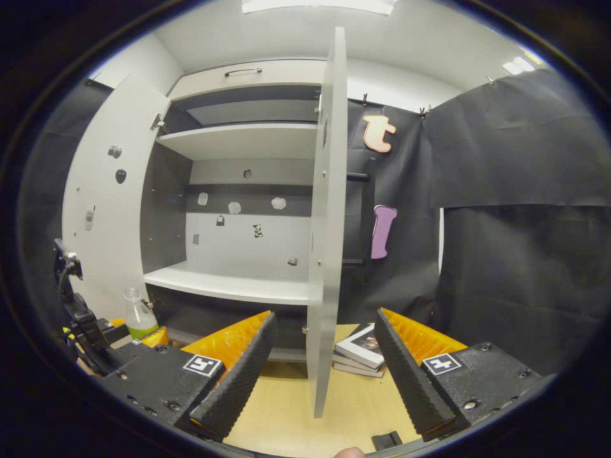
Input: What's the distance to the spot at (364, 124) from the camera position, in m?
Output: The spot at (364, 124) has a depth from the camera of 0.975 m.
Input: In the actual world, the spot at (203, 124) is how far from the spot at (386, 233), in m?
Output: The distance from the spot at (203, 124) to the spot at (386, 233) is 1.057 m.
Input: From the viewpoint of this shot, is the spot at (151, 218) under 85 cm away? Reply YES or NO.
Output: YES.
